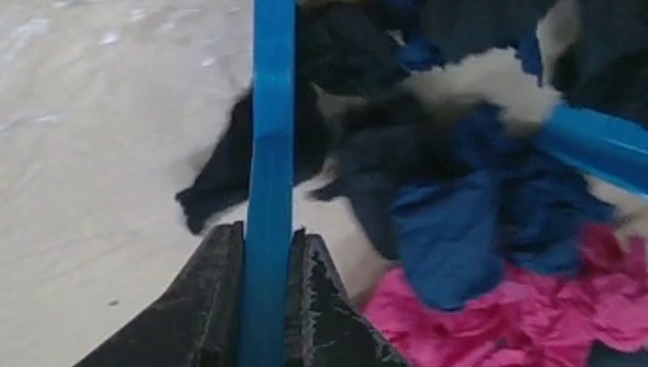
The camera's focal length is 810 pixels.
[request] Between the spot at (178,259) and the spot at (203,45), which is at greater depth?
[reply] the spot at (178,259)
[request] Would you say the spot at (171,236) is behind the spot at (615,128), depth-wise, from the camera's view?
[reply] yes
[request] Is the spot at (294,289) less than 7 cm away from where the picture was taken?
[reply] no
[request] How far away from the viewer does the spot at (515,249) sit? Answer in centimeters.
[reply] about 24.4 cm
